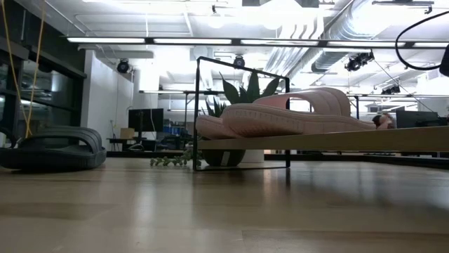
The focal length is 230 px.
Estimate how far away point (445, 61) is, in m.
0.30
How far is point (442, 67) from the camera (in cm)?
30.9
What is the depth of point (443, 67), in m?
0.31
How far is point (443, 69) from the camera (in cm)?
30.9
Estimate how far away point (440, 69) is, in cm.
31.2
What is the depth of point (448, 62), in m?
0.30
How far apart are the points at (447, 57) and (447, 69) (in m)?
0.01
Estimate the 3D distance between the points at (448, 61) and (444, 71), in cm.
1.4
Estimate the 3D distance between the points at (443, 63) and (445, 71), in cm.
1.1
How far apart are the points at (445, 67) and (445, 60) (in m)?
0.008
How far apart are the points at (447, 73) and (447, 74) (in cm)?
0.3
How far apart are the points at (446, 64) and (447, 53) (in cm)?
1.4
